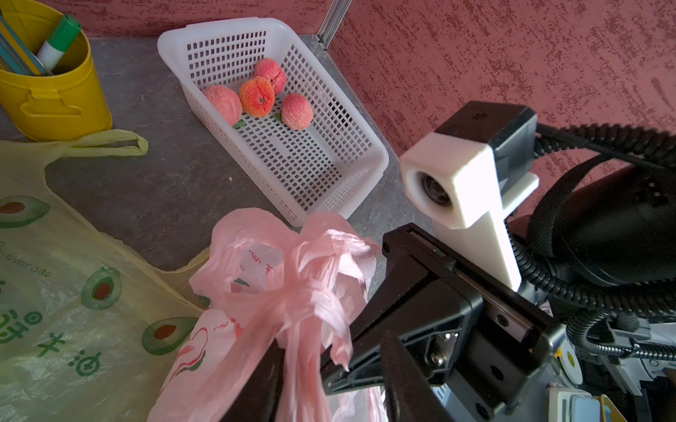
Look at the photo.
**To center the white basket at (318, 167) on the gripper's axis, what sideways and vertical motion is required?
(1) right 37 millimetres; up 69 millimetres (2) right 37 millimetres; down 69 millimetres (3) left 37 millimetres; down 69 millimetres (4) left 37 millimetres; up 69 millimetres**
3

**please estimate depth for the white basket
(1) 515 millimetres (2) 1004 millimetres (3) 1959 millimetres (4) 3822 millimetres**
1

